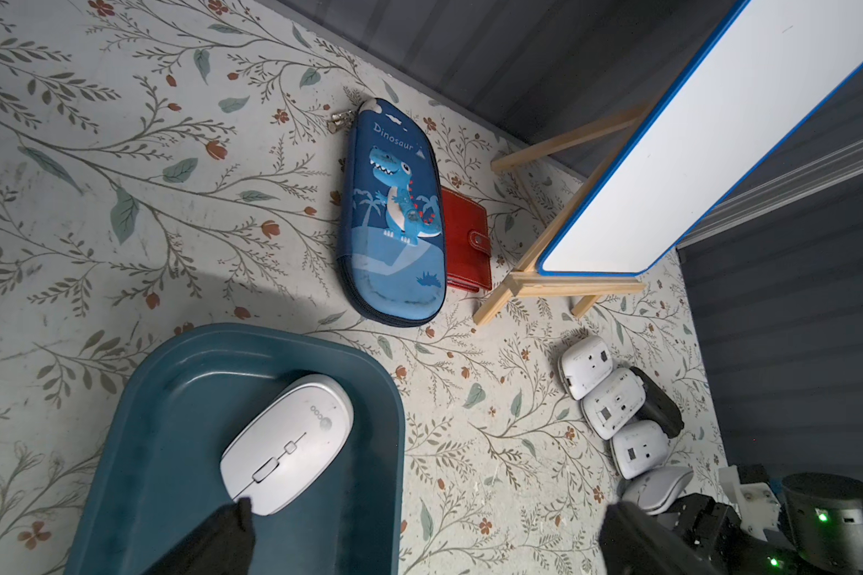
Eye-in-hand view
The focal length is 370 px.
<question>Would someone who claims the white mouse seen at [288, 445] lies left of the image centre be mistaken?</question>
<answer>No</answer>
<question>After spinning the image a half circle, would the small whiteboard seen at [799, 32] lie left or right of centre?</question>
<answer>Left</answer>
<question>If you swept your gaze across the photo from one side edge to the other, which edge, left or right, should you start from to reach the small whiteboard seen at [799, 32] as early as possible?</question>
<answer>Right</answer>
